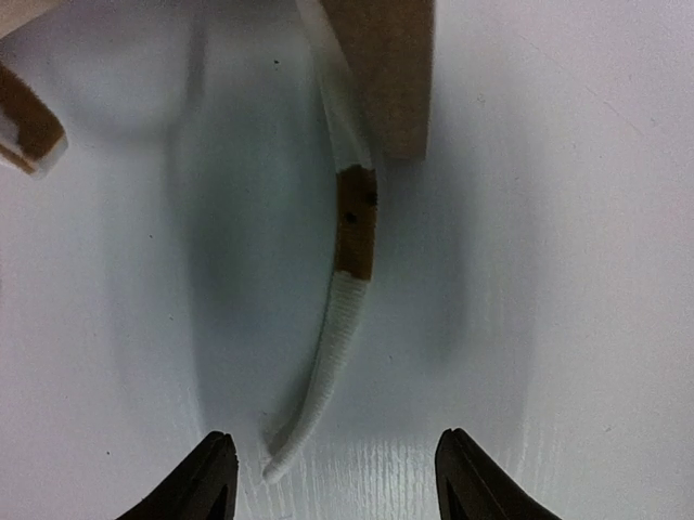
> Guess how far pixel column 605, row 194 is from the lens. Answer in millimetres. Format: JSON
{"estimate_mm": 101}
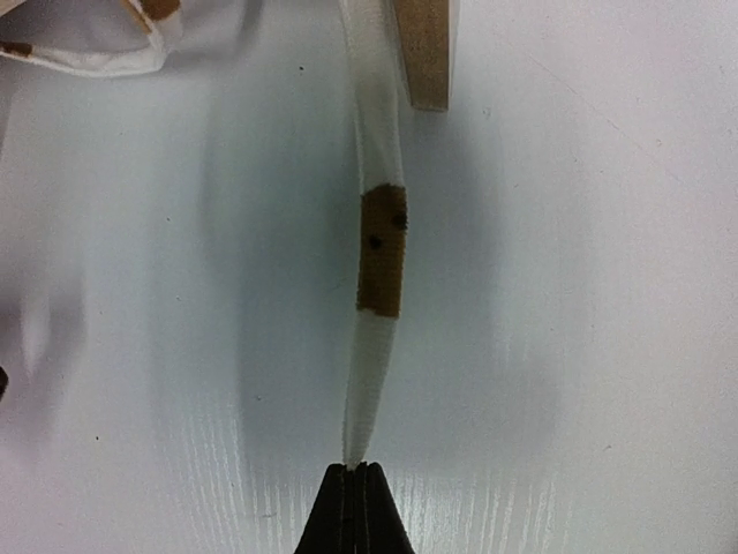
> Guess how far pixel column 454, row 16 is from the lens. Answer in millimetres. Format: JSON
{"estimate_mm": 124}
